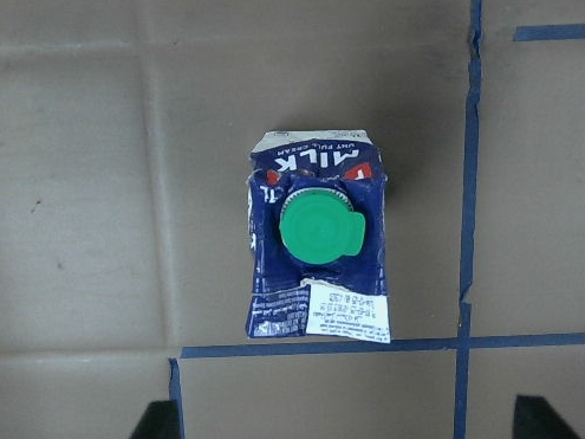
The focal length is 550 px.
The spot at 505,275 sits 424 mm from the camera.
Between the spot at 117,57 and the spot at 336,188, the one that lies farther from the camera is the spot at 117,57.
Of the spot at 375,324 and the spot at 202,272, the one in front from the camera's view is the spot at 375,324.
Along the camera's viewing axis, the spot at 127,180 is 413 mm out.
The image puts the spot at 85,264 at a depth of 430 mm.
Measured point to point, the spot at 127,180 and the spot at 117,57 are 89 mm apart.
